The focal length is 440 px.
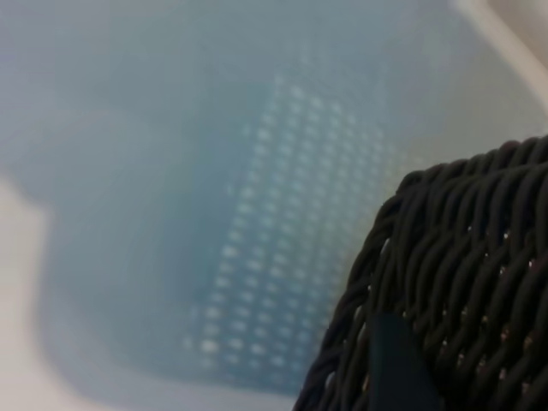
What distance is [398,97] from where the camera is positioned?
6.86 inches

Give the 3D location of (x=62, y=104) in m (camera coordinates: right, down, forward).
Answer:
(-0.050, -0.020, 0.102)

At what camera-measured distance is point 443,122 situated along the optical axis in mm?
193

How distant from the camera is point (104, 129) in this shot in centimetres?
10.8

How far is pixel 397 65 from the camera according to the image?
0.571ft

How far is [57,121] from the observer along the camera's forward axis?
3.99 inches

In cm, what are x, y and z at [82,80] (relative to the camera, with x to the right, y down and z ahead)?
(-4.6, -2.7, 10.5)

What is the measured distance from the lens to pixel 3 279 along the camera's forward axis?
9.5cm

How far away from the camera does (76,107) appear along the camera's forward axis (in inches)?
4.09

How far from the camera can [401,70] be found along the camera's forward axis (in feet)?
0.573

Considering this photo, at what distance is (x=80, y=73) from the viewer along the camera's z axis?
10.4 centimetres

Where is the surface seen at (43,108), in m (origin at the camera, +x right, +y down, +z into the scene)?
(-0.053, -0.019, 0.099)
